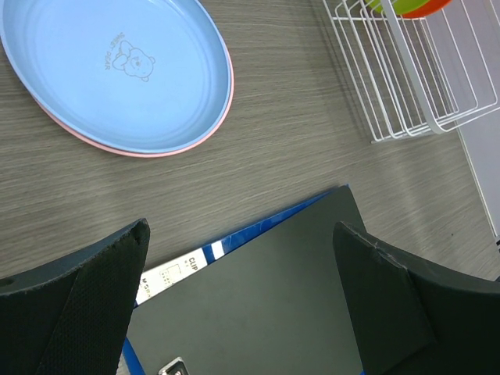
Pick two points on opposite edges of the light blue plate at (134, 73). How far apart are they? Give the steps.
Real size ≈ 18.8 cm
Edge pixels: (19, 76), (231, 76)
Size in the image = 231 - 19 = 212 px
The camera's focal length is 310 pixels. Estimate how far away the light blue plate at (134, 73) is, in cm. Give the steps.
Distance from the camera = focal length × real size / size in the image = 310 × 18.8 / 212 = 27.5 cm
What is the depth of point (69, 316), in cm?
8.1
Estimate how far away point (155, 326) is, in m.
0.266
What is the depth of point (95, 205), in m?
0.273
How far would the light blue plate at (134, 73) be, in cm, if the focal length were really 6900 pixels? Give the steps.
Distance from the camera = focal length × real size / size in the image = 6900 × 18.8 / 212 = 611.9 cm
